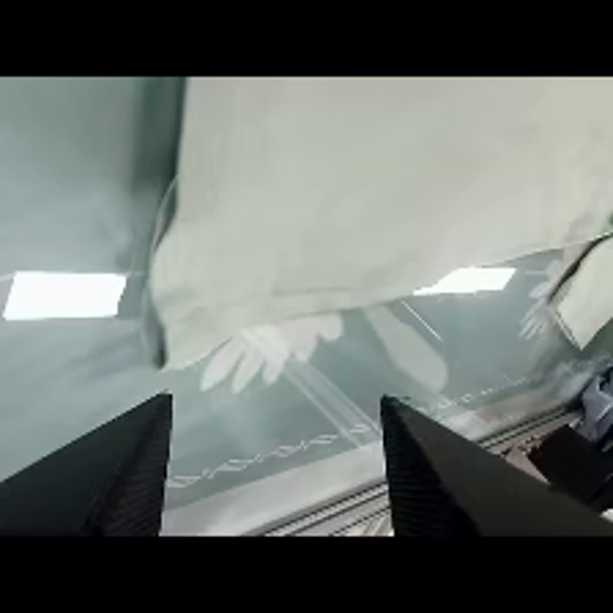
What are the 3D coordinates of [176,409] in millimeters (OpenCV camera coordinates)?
(-45, 38, 271)

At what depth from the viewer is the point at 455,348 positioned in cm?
42.8

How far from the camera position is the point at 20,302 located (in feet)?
0.638

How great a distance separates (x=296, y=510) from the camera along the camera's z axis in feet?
1.353

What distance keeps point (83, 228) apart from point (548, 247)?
33.2cm

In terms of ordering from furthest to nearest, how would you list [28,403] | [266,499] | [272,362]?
[266,499] → [272,362] → [28,403]

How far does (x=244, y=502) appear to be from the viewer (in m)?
0.359

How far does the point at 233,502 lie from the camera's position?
0.351 metres

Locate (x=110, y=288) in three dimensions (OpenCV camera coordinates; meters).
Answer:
(-0.057, -0.009, 0.214)

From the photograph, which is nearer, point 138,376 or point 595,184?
point 138,376

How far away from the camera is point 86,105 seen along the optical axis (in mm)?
176

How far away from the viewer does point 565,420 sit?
0.747 metres

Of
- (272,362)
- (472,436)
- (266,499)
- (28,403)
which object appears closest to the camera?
(28,403)

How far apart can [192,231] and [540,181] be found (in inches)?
9.24

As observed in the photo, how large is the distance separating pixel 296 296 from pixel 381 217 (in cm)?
5.2

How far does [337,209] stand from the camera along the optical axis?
267 millimetres

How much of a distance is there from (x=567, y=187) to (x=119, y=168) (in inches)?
12.02

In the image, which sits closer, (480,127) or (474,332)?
(480,127)

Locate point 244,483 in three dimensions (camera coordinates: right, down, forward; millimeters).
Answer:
(-21, 87, 346)

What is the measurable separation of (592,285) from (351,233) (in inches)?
13.55

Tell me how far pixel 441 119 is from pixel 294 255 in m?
0.089

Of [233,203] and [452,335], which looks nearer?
[233,203]

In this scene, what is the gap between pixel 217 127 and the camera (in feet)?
0.681
